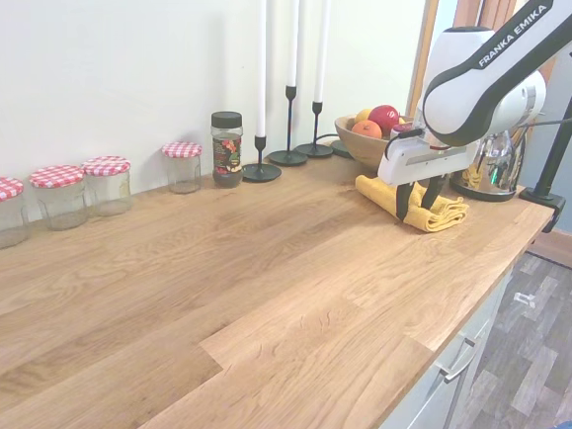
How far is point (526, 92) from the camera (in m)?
0.50
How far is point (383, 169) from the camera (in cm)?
66.1
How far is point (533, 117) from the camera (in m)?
0.54
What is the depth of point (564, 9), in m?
0.38
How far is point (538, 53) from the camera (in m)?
0.40
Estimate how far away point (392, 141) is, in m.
0.63
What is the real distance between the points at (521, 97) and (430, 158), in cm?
19.3
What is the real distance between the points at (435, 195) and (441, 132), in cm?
26.6
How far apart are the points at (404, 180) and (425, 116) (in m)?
0.17
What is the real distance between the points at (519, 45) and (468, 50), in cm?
14.2
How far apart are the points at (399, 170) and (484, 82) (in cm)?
22.3
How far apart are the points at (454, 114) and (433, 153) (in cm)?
19.6
